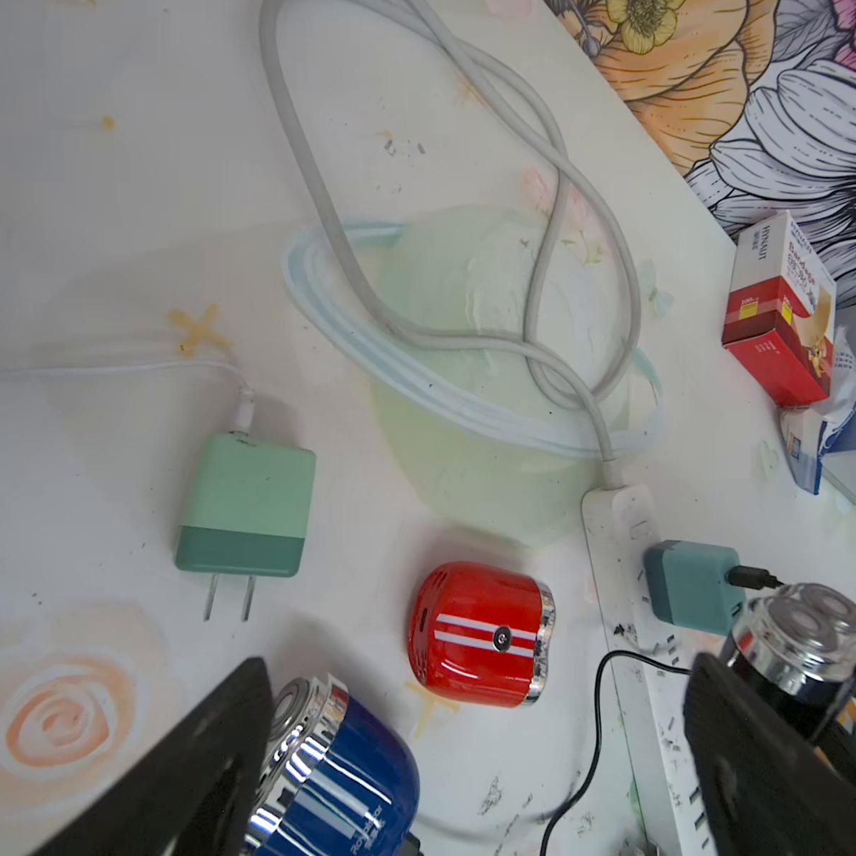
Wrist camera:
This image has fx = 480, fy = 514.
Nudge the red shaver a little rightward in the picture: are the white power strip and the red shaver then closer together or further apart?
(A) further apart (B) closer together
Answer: (B)
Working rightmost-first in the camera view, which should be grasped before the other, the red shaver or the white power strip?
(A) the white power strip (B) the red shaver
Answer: (A)
